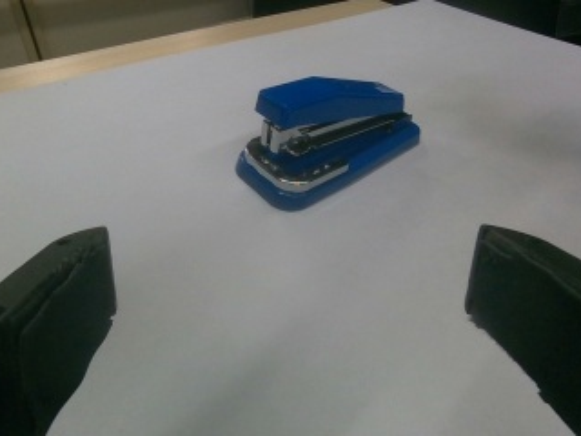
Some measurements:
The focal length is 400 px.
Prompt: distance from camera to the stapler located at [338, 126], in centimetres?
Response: 24.4 centimetres.

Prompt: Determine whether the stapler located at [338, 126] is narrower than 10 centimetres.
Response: Yep.

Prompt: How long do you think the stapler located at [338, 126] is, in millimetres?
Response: 113 millimetres.

